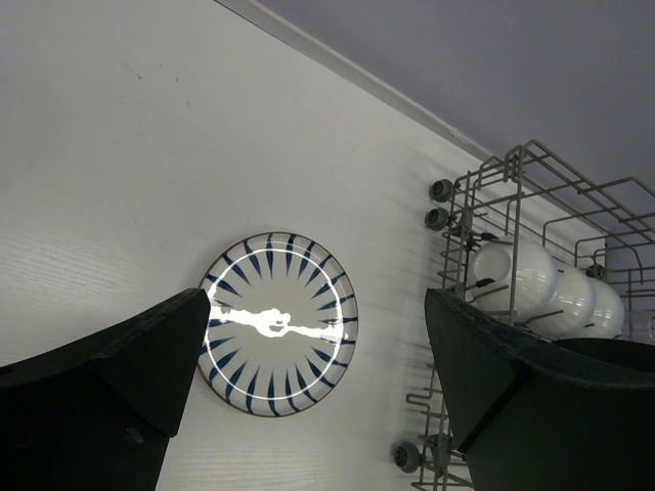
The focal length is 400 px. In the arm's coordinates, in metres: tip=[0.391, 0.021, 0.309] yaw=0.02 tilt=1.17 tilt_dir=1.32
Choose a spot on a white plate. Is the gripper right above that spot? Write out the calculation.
White plate: pixel (280, 337)
Where the gripper would land: (169, 319)
Gap right in the image ≈ 0.121 m
Gap up in the image ≈ -0.018 m
Image right, in the arm's axes = (cos(yaw), sin(yaw)) = (cos(0.02), sin(0.02)) = (1.000, 0.020)
Image up, in the arm's axes = (-sin(yaw), cos(yaw)) = (-0.020, 1.000)
Move = gap right × image right + gap up × image up = 0.121 × (1.000, 0.020) + (-0.018) × (-0.020, 1.000) = (0.121, -0.016) m
New position = tip + move = (0.391, 0.021) + (0.121, -0.016) = (0.512, 0.005) m
Distance to move = √(0.121² + (-0.016)²) = 0.122 m
Lined up (within 0.02 m)? 0.122 ≥ 0.02, so no
